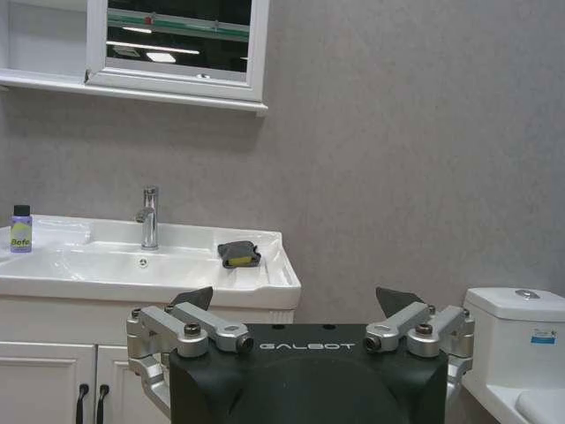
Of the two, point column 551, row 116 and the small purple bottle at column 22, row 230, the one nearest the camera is the small purple bottle at column 22, row 230.
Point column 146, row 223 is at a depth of 40 inches.
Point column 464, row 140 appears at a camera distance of 46 inches.
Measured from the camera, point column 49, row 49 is 40 inches away.
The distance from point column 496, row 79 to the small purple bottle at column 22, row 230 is 59 inches.
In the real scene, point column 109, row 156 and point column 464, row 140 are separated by 46 inches, point to point.
